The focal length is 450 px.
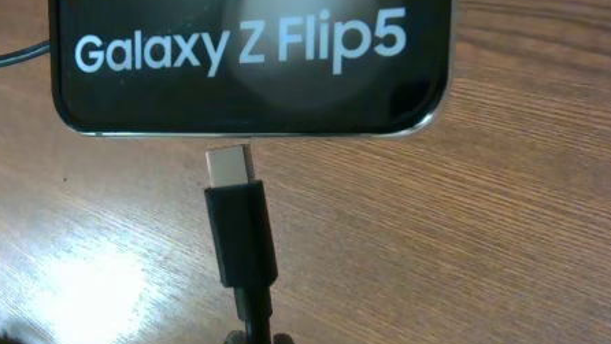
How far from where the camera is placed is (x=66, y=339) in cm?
33.7

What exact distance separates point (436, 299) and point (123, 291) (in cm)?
22.3

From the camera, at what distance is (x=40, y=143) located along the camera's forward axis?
383mm

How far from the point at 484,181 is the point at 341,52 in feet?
0.645

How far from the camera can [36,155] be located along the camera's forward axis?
38.2 cm

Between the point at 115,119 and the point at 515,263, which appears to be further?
the point at 515,263

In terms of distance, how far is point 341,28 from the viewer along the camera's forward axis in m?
0.069

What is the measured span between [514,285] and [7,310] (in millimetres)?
401

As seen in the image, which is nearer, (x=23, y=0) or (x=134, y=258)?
(x=134, y=258)

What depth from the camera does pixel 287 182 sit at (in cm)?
28.5

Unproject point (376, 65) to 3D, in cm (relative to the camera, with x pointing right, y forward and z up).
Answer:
(1.0, 6.8, 1.6)

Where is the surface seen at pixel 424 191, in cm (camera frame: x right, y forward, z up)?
(6.5, 25.4, -1.1)

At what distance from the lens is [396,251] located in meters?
0.254

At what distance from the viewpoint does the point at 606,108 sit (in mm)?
228

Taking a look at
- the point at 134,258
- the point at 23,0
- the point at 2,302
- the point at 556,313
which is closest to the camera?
the point at 556,313

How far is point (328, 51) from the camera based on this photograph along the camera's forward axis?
6.9cm

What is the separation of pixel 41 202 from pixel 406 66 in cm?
39.4

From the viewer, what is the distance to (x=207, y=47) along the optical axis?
0.074m

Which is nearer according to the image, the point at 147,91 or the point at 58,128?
the point at 147,91

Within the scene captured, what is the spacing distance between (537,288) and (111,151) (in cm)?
30.6

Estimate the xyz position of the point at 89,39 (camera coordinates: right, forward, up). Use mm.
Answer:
(-39, 78, 24)

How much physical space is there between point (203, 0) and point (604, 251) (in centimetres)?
22.4

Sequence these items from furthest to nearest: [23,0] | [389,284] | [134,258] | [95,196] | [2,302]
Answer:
[23,0] → [2,302] → [95,196] → [134,258] → [389,284]
